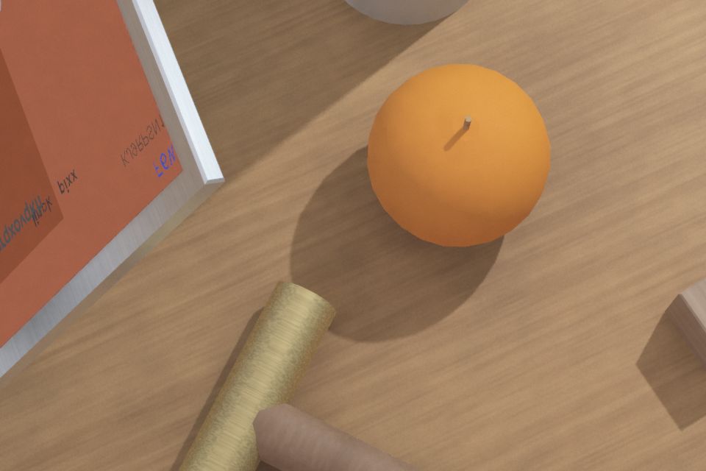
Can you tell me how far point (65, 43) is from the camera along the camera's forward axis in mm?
642

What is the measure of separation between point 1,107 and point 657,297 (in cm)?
28.2

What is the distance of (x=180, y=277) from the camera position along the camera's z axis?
0.780 m

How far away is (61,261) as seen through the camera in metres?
0.666

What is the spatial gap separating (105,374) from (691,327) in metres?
0.238

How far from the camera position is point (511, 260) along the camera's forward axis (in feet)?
2.579

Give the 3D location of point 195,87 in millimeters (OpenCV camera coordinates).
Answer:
(-67, -63, 803)

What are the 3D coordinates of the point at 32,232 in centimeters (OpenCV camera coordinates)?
(-11.5, -0.1, 67.8)

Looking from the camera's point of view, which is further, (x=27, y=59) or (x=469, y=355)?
(x=469, y=355)

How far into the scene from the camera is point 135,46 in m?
0.611

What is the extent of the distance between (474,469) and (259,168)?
6.09 inches

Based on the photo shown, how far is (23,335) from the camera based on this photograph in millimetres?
696

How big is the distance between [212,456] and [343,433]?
0.053m

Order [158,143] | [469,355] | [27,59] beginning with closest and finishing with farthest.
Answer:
[158,143], [27,59], [469,355]

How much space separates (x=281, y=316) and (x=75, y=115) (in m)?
0.144

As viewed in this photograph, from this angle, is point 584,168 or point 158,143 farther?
point 584,168

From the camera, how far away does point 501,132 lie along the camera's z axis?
731mm

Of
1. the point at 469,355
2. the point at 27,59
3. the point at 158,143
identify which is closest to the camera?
the point at 158,143

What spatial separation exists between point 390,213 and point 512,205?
50mm

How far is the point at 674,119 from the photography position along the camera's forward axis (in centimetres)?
80.6

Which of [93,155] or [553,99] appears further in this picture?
[553,99]

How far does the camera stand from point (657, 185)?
31.39 inches

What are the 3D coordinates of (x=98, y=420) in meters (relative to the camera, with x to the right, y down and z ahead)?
(-0.103, 0.075, 0.762)
